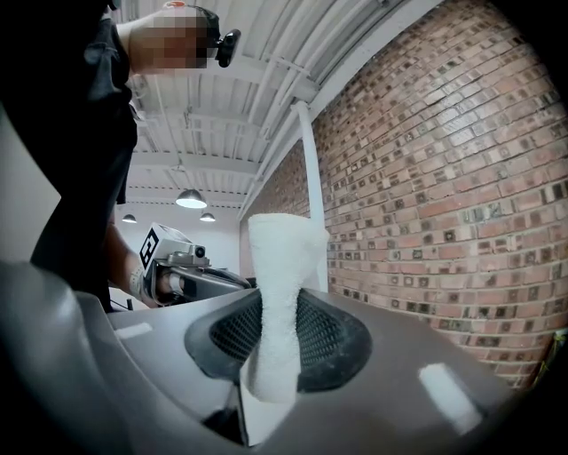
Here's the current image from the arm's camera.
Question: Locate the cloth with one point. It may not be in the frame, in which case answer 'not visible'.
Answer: <277, 292>

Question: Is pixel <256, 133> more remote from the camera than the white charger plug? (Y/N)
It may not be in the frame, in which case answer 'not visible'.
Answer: not visible

